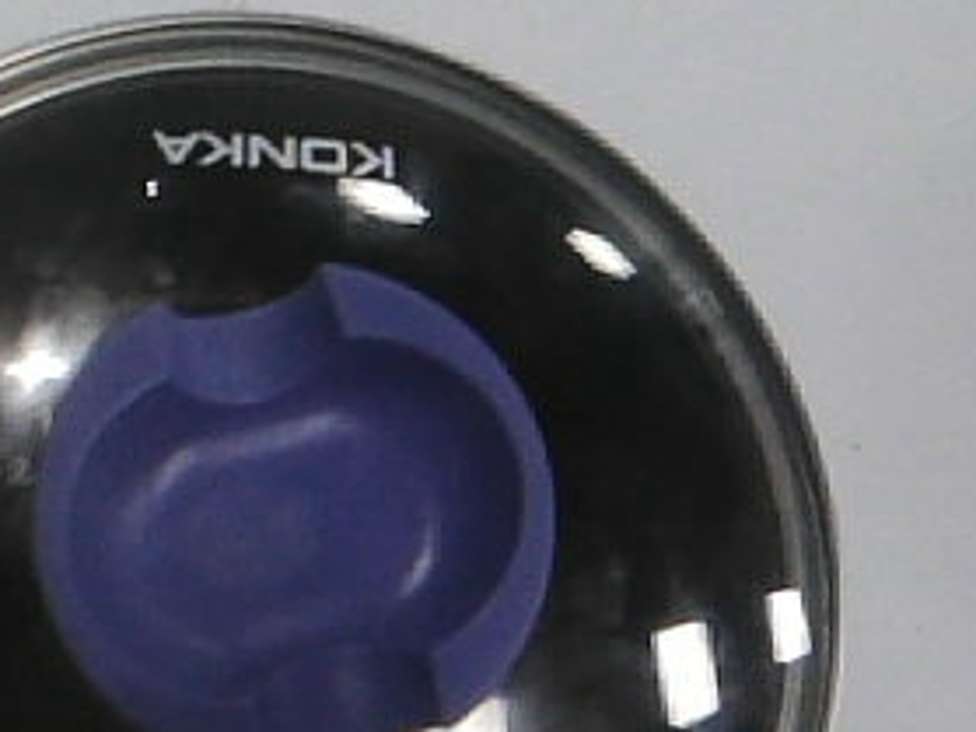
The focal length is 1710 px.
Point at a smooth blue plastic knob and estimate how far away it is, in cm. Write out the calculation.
Pixel: (299, 488)
Edge pixels: (42, 582), (545, 457)
Span in pixels = √((545 - 42)² + (582 - 457)²) = 518 px
Real span ≈ 6.0 cm
Distance = focal length × real span / span in pixels = 1710 × 6.0 / 518 = 19.8 cm
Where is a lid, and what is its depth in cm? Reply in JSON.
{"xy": [229, 404], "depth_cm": 20.4}
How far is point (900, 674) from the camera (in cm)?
34.6
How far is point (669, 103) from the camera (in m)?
0.368
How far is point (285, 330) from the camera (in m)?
0.209
